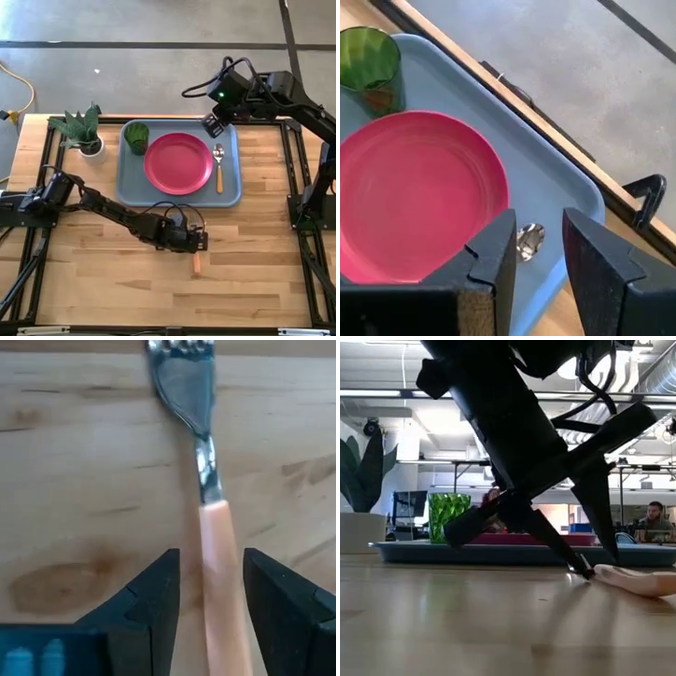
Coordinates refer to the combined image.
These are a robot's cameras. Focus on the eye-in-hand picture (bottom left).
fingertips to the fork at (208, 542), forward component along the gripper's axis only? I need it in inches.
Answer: 0.3
